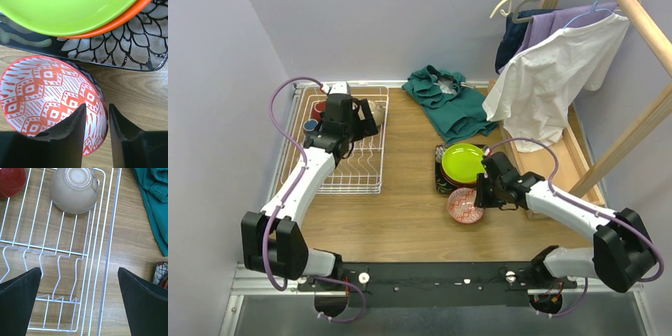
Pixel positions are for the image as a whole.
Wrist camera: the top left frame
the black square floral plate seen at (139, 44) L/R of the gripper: right
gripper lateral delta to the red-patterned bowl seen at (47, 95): 7 cm left
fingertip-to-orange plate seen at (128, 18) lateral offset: 2 cm right
